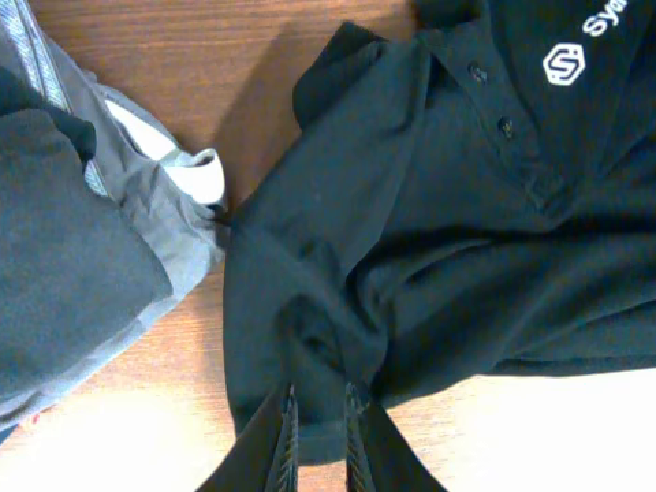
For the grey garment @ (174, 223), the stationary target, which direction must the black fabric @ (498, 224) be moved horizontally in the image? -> left
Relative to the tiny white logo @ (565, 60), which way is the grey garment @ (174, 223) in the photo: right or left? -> left
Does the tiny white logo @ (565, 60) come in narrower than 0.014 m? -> no
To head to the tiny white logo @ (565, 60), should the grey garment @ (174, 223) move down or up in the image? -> up
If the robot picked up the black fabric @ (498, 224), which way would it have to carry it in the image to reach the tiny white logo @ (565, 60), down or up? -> up
